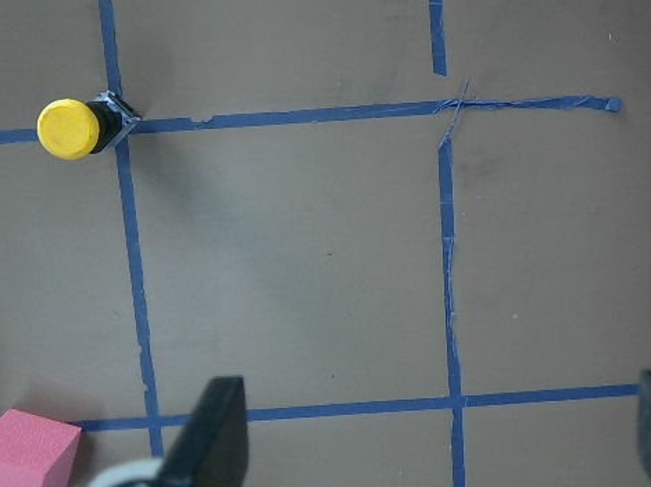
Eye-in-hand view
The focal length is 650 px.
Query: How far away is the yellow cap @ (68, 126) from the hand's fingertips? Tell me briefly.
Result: The gap from the gripper tips to the yellow cap @ (68, 126) is around 33.4 centimetres.
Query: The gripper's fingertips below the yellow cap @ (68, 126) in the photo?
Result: Yes.
